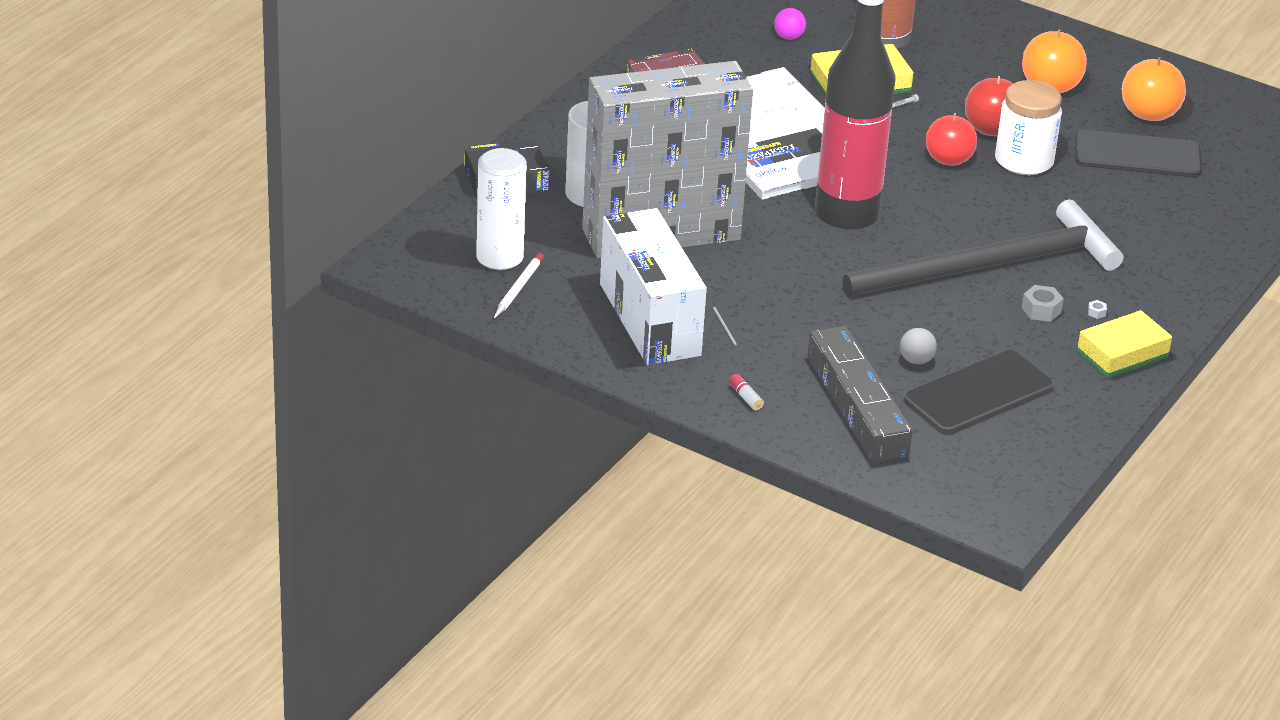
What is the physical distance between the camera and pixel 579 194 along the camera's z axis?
3.476m

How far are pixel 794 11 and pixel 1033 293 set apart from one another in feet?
2.017

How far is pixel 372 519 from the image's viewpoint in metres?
3.771

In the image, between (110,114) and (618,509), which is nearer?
(618,509)

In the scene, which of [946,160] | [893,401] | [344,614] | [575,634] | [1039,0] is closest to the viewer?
[893,401]

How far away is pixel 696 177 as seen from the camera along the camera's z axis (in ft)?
11.065

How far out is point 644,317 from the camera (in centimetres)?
322.4

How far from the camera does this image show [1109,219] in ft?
11.535

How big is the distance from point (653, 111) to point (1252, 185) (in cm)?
77.5

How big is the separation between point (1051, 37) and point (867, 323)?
0.576 m

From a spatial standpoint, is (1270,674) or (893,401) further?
(1270,674)

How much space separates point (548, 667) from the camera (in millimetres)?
4012

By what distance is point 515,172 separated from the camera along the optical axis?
10.817 ft

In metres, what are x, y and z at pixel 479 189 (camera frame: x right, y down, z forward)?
(-0.177, -0.188, 3.322)

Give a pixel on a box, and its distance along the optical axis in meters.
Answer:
[669, 150], 3.340 meters

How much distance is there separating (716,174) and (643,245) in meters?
0.163

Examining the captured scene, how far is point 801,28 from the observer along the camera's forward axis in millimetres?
3786

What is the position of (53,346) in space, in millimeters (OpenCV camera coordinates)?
(-882, -20, 4522)
